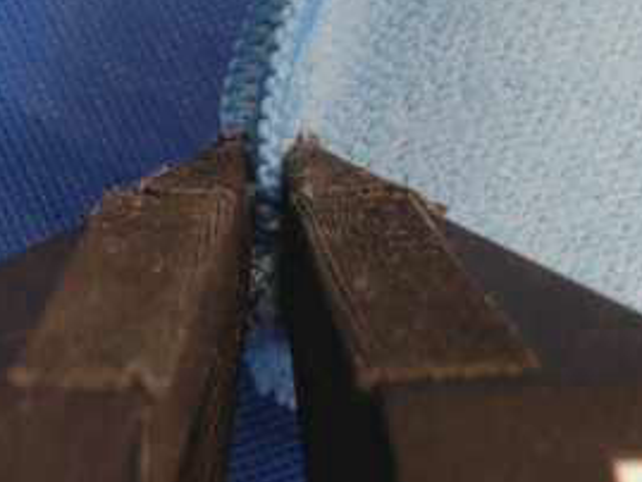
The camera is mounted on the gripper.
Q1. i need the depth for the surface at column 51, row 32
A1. It's 7.7 inches away.

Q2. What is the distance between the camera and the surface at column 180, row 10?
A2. The depth is 7.7 inches.

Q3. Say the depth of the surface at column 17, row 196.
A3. It's roughly 7.4 inches from the lens.

